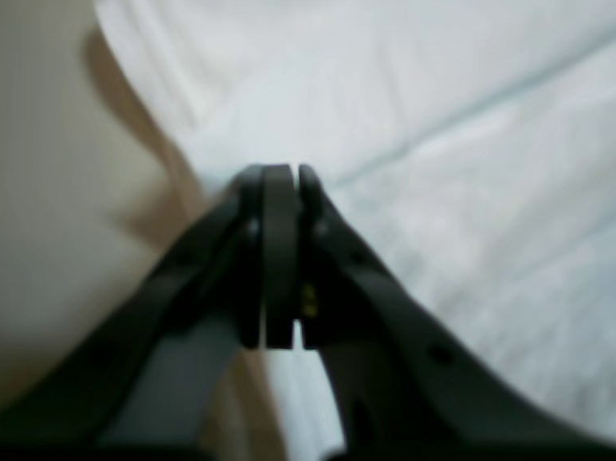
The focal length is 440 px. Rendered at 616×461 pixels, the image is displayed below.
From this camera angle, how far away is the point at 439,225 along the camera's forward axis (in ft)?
0.515

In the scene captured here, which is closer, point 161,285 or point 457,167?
point 161,285

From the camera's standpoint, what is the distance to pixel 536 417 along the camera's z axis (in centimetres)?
5.8

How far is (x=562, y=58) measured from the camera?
15.2 centimetres

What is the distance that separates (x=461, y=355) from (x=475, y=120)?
0.110 m

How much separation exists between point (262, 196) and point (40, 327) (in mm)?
124

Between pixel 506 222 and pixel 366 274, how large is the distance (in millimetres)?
91

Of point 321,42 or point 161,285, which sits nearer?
point 161,285

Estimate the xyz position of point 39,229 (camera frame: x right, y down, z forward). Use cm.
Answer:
(-10.7, 0.0, 16.6)

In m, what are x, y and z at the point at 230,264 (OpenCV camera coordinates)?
(-0.016, 0.007, 0.091)

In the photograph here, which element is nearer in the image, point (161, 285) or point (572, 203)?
point (161, 285)

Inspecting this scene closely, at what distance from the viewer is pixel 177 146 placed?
0.152 meters

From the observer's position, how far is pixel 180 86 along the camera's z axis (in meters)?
0.152

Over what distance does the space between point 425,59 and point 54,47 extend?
140 millimetres

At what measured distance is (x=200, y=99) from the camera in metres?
0.152

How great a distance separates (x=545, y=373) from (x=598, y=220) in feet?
0.182

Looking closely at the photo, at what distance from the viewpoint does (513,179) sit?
154 millimetres

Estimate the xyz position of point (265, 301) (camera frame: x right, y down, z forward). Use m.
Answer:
(-0.010, 0.016, 0.099)

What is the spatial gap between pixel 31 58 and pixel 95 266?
86 mm

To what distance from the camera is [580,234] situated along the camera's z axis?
0.512ft

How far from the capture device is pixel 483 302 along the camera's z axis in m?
0.158
